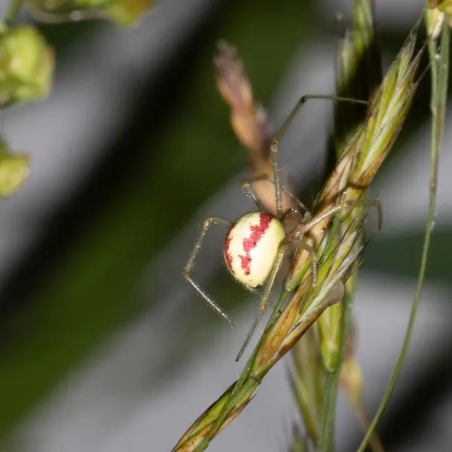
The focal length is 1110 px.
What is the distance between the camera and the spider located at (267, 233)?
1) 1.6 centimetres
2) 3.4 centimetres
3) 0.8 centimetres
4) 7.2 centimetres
4) 7.2 centimetres
